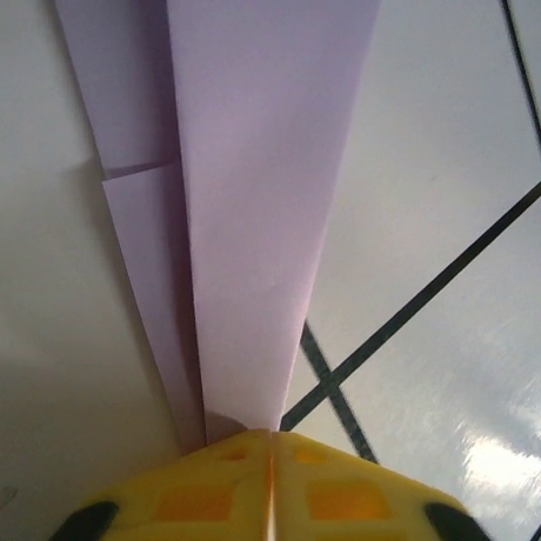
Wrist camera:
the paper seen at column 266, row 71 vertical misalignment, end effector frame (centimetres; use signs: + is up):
7.0
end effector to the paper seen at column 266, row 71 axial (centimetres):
2.2
